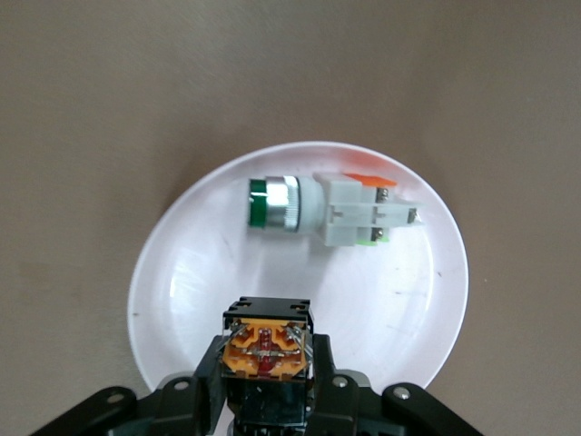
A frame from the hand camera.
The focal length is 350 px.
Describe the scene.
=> A round white plate sits on a plain brownish surface, holding a push-button switch with a green end, a silver collar and a white body. A black gripper with an orange part in its middle reaches in from the bottom edge.
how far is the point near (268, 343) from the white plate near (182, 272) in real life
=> 0.073 m
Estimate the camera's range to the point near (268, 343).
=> 0.133 m
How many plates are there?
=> One plate
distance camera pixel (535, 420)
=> 0.269 m
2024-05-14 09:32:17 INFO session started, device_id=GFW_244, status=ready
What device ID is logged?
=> The logged device ID is GFW_244.
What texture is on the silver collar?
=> Fine ridges
